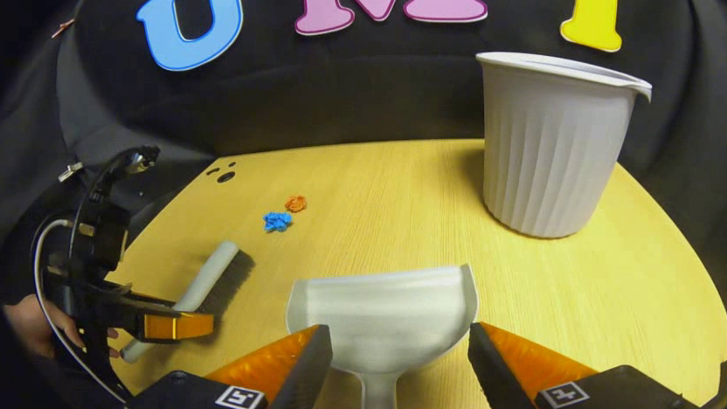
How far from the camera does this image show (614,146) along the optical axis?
21.4cm

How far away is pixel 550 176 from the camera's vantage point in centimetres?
26.3

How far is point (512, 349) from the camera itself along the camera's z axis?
0.099 meters

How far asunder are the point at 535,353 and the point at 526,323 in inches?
6.99

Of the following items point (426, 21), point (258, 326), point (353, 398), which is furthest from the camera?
point (426, 21)

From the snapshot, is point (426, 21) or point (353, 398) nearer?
point (353, 398)

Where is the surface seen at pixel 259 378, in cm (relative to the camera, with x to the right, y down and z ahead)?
(-4.4, 7.8, 8.6)

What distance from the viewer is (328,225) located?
440 millimetres

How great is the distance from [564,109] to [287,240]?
1.370ft

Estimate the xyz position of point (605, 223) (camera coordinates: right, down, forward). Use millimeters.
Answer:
(365, 31, 306)

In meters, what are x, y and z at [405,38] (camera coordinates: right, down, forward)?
(0.073, -0.377, 0.461)

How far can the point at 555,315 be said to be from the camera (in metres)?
0.224

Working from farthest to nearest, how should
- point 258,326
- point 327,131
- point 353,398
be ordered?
point 327,131 > point 258,326 > point 353,398

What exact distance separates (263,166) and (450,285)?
0.570 meters

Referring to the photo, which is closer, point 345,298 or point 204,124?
point 345,298

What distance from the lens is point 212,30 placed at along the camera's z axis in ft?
1.491

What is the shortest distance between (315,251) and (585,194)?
0.371m

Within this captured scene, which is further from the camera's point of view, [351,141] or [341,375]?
[351,141]

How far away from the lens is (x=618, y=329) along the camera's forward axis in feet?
0.571

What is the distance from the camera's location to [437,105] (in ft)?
1.850

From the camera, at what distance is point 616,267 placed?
0.785 feet

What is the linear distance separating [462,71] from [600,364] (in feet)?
1.976

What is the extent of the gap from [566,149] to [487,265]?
182mm
